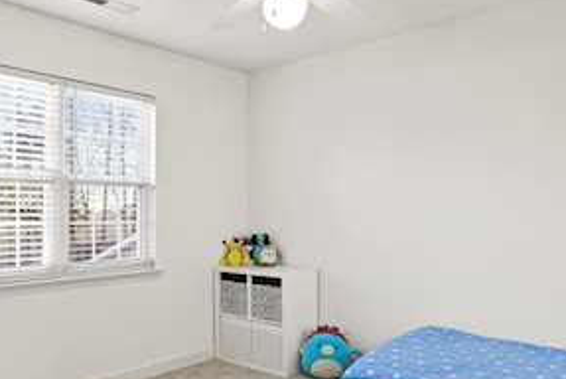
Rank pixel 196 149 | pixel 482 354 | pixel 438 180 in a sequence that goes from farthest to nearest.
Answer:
pixel 196 149 > pixel 438 180 > pixel 482 354

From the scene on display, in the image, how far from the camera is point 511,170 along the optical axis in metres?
3.44

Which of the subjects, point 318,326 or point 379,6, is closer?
point 379,6

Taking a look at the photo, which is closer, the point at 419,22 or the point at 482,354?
the point at 482,354

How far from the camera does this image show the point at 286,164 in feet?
15.1

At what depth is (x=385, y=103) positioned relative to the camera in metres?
4.06

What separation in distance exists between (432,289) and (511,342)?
643 millimetres

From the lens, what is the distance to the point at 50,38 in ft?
11.4

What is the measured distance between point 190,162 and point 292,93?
107 centimetres

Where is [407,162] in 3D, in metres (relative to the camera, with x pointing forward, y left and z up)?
(3.92, -0.90, 0.18)

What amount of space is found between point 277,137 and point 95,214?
1.72 meters

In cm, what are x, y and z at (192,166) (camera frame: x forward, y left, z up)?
(438, 76, 18)

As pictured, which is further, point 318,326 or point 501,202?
point 318,326

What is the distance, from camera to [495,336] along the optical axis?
344 centimetres

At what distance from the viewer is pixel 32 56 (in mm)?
3382

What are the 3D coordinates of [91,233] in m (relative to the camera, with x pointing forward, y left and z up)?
(3.71, 1.37, -0.32)

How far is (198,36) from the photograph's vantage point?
3914mm

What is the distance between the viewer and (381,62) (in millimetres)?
4081

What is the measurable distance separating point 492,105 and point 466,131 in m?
0.23

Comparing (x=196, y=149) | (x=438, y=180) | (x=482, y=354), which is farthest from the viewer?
(x=196, y=149)

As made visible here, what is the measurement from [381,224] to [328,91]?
1.17 metres

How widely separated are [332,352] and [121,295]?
5.27 feet

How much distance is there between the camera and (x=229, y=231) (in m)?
4.68
